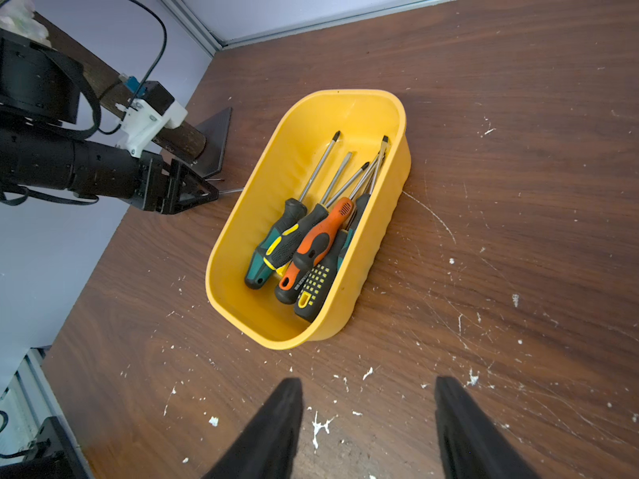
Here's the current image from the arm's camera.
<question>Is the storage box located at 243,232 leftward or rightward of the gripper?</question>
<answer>Hmm, left.</answer>
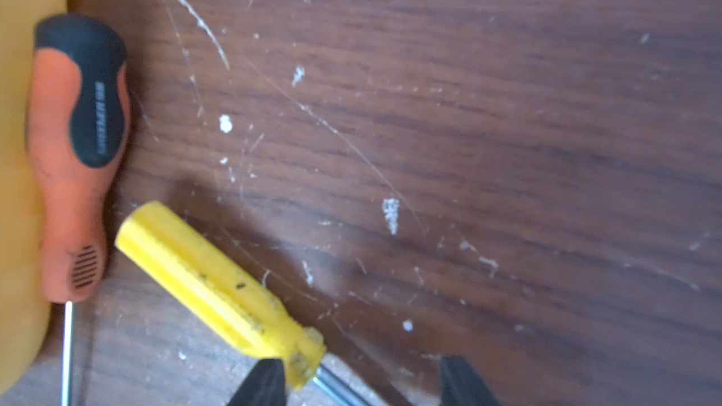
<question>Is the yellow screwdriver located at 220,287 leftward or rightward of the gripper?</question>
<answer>Hmm, left.</answer>
